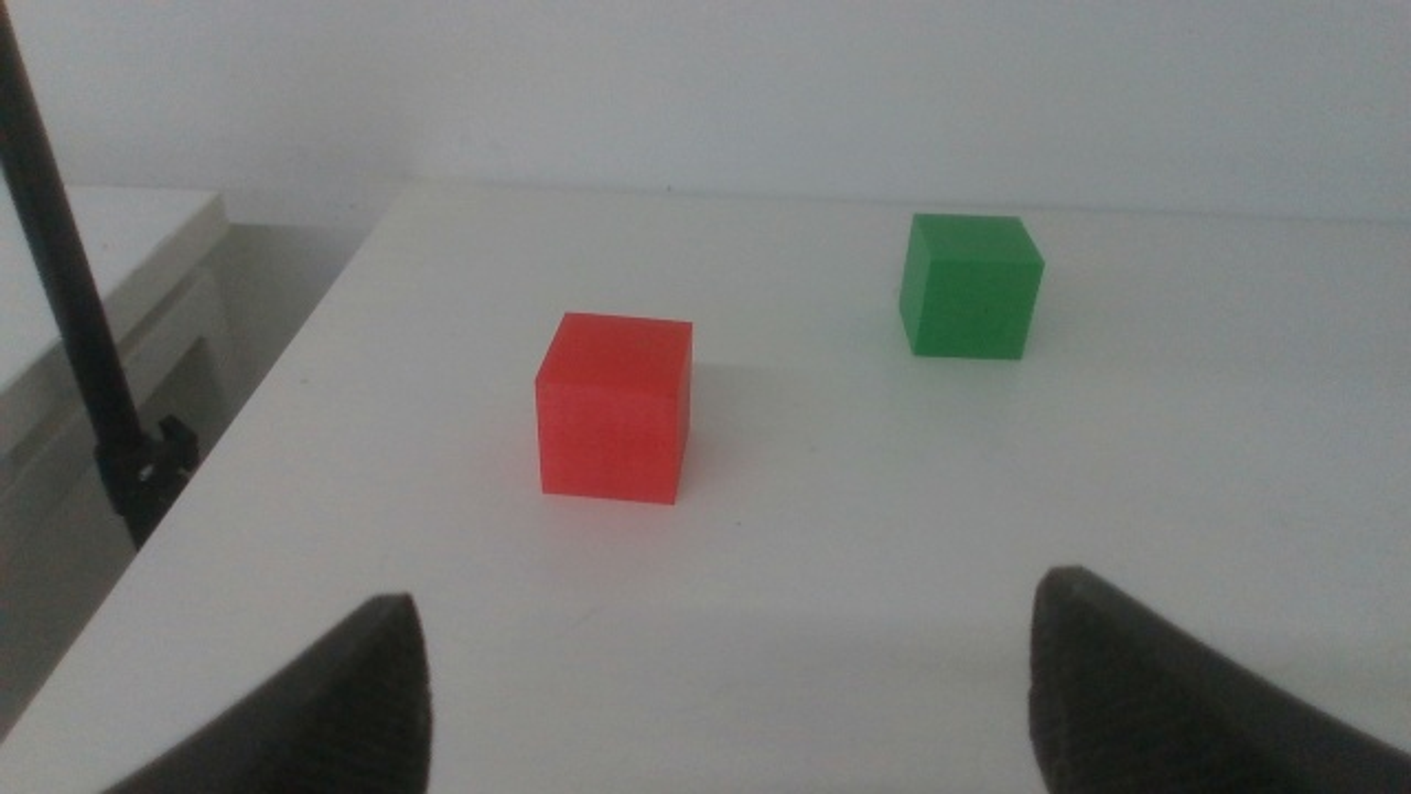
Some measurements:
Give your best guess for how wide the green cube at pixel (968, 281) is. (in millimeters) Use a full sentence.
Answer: Side to side, the width of the green cube at pixel (968, 281) is about 63mm.
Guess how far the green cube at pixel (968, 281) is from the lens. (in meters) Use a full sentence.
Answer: The distance between the lens and the green cube at pixel (968, 281) is 0.454m.
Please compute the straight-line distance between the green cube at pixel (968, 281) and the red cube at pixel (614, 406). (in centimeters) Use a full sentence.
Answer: Measured in 3D, the distance from the green cube at pixel (968, 281) to the red cube at pixel (614, 406) is 19.0cm.
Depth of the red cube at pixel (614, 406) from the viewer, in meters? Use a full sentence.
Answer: The camera is separated from the red cube at pixel (614, 406) by 0.357m.
